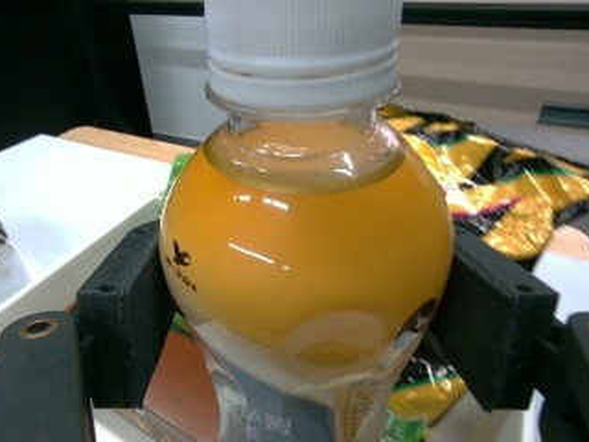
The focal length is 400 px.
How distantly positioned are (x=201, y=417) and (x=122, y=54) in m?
1.534

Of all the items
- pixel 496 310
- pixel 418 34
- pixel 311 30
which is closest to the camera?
pixel 311 30

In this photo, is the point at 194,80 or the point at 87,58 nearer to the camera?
the point at 87,58

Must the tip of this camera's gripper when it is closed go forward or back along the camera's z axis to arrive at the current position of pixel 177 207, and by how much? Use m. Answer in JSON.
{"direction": "back", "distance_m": 0.040}

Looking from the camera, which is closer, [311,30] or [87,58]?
[311,30]

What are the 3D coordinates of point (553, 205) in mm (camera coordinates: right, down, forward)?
(111, -7, 182)

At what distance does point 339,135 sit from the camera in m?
0.066

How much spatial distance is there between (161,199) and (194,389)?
0.578 feet

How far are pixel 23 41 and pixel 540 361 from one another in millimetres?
1695

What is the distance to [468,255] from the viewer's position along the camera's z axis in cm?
8.6

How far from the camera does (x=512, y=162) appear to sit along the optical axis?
0.635 ft

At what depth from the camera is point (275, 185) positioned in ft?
0.212

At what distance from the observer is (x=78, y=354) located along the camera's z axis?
58mm

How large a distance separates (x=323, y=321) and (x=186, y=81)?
174.5 centimetres

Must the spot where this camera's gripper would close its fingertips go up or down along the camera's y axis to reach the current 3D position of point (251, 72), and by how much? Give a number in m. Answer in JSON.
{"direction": "up", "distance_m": 0.030}

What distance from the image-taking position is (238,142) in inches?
2.71

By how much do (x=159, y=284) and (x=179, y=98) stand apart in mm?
1762

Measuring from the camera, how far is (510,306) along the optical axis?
2.85 inches

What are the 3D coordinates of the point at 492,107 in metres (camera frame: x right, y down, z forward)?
(0.613, -0.353, 1.293)

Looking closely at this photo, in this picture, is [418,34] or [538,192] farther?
[418,34]

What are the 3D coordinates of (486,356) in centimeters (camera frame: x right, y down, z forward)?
(3.7, 2.6, 7.9)

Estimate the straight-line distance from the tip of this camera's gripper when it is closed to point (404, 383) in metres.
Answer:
0.131

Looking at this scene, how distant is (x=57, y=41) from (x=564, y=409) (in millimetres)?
1750

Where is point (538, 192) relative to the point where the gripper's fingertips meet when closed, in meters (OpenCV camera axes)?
(0.108, -0.021, 0.072)

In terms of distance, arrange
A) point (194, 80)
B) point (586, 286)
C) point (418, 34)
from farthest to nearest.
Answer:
point (194, 80)
point (418, 34)
point (586, 286)

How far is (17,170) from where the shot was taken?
0.548 meters

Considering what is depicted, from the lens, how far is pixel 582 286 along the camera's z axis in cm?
36.5
